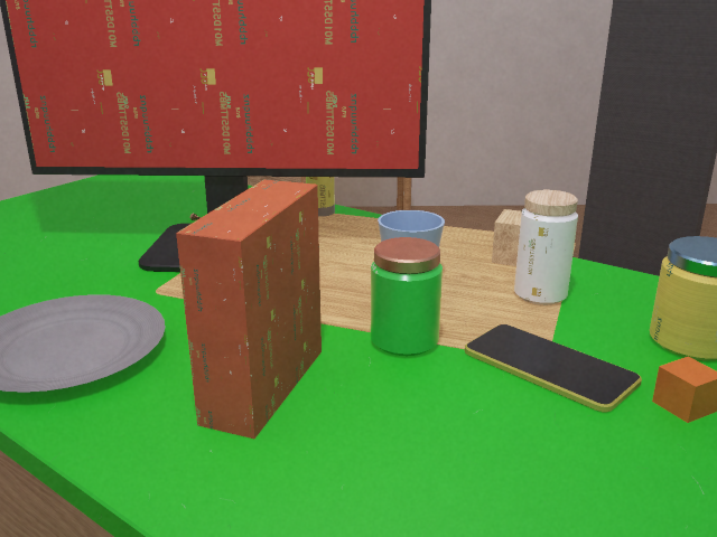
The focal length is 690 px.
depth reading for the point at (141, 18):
33.8 inches.
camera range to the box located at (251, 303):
21.4 inches.
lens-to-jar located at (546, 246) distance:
31.0 inches.
